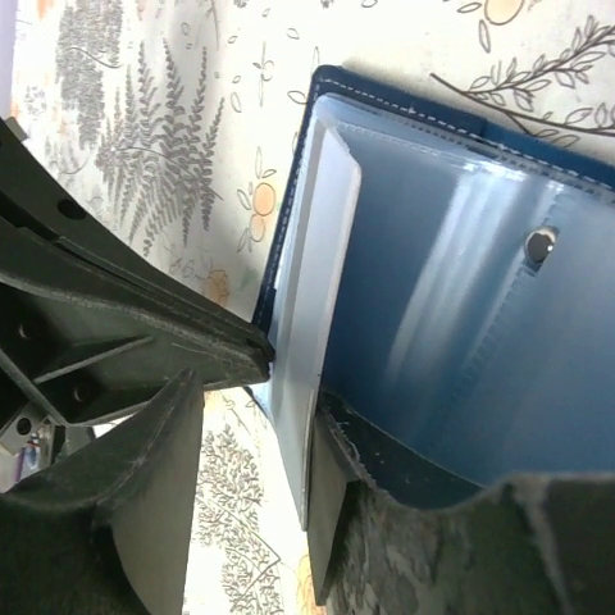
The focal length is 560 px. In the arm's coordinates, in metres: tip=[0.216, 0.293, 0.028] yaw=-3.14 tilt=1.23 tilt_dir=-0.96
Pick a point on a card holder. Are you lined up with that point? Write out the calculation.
Card holder: pixel (546, 329)
Spot straight below the gripper: (314, 377)
Offset right in the picture ~ 0.069 m
Offset up in the picture ~ 0.015 m
Picture right, in the arm's axes = (cos(yaw), sin(yaw)) = (cos(-3.14), sin(-3.14)) = (-1.000, -0.002)
Picture up, in the arm's axes = (-sin(yaw), cos(yaw)) = (0.002, -1.000)
Move = offset right * picture right + offset up * picture up = 0.069 * (-1.000, -0.002) + 0.015 * (0.002, -1.000) = (-0.069, -0.015) m
New position = tip + move = (0.216, 0.293) + (-0.069, -0.015) = (0.147, 0.278) m
Length of the move = sqrt((-0.069)**2 + (-0.015)**2) = 0.071 m
Lined up (within 0.02 m)? 0.071 >= 0.02, so no
